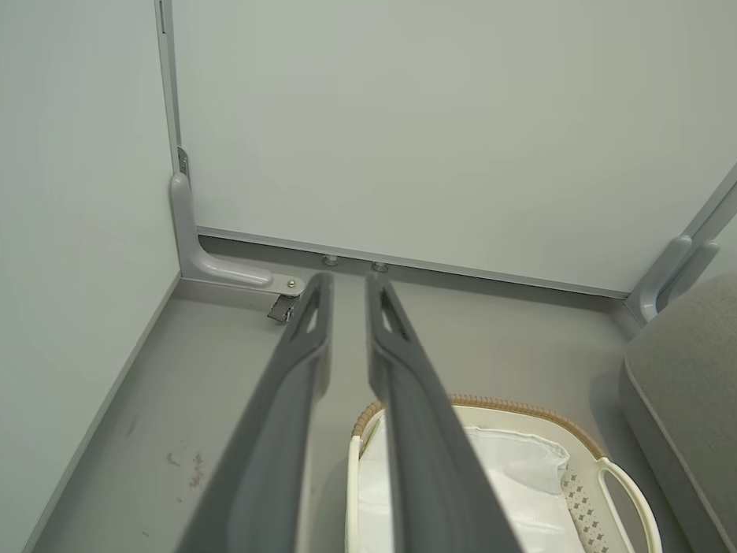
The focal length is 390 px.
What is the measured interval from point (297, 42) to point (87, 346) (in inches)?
19.14

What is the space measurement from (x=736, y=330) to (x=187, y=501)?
2.343ft

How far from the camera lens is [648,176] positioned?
2.304ft

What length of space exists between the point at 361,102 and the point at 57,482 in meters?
0.624

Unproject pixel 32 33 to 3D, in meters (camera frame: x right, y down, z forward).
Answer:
(-0.238, -0.173, 0.237)

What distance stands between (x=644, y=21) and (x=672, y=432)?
57.9cm

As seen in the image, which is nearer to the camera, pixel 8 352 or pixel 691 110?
pixel 8 352

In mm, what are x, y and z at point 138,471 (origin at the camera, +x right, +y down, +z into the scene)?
(-295, 253, 472)

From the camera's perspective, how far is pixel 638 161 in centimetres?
68.3

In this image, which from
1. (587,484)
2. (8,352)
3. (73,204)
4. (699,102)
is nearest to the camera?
(8,352)

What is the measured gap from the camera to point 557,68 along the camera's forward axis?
58.0cm

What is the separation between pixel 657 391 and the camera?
0.573 m

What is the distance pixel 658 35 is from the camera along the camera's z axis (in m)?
0.554

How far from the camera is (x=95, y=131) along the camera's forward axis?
0.335m

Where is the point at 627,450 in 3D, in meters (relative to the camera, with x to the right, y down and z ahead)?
(0.428, 0.286, 0.654)

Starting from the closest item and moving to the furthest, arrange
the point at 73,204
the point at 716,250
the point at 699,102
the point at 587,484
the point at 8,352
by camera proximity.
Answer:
the point at 8,352 < the point at 73,204 < the point at 587,484 < the point at 699,102 < the point at 716,250

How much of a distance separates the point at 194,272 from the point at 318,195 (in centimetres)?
25.9

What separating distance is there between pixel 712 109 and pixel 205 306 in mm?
925

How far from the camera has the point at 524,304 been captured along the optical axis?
2.937ft

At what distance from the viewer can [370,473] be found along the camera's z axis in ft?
1.503

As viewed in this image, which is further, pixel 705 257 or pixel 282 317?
pixel 705 257

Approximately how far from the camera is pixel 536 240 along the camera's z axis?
2.575 ft

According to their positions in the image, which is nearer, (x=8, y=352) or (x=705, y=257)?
(x=8, y=352)
